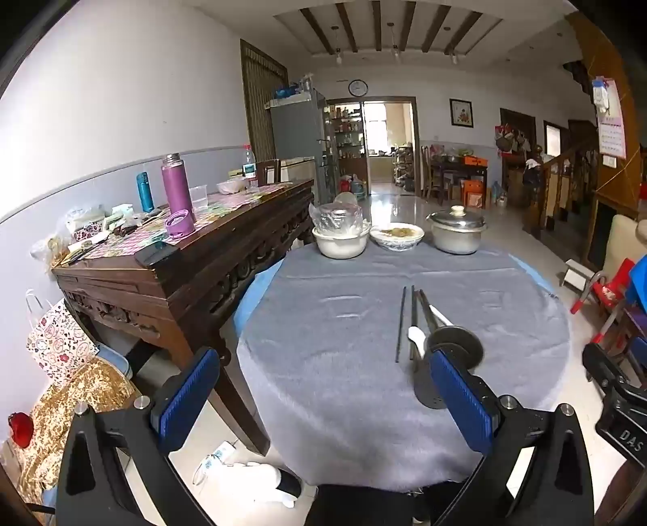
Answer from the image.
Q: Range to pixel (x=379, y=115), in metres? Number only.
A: 4.074
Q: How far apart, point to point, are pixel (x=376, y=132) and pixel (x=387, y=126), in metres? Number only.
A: 0.271
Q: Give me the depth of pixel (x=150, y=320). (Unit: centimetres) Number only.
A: 43.3
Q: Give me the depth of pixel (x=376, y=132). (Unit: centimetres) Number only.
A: 430.7
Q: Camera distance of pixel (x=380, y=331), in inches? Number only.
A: 18.3
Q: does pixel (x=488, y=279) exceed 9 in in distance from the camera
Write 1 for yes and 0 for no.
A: 1
